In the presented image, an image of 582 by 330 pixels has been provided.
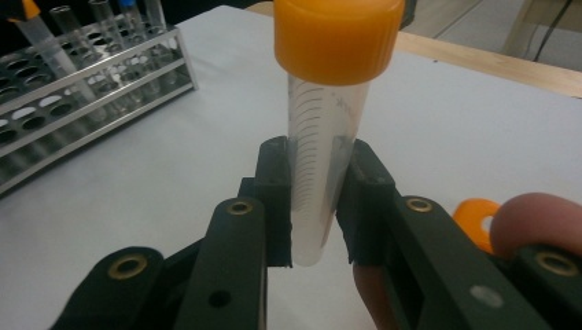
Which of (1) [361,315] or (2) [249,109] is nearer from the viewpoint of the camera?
(1) [361,315]

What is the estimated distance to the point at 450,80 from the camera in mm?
333

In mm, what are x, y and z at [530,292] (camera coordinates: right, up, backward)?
(45, -24, -55)

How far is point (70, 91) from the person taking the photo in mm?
269

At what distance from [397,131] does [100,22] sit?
29.4 centimetres

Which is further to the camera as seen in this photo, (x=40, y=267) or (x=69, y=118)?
(x=69, y=118)

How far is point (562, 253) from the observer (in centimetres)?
6.0

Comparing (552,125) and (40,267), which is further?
(552,125)

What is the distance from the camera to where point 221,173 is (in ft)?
0.86

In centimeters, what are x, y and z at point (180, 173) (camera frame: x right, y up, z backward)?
(-9.8, -0.8, -26.5)

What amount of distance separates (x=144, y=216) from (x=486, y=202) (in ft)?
0.78

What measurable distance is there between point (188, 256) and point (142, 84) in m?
0.29

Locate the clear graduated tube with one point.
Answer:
(323, 165)

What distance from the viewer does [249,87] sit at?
354 mm

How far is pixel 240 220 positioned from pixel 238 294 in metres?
0.02

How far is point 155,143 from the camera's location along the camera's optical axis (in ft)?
0.97

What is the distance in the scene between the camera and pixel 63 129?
28.1 centimetres

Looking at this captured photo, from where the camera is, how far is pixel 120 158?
0.28 m
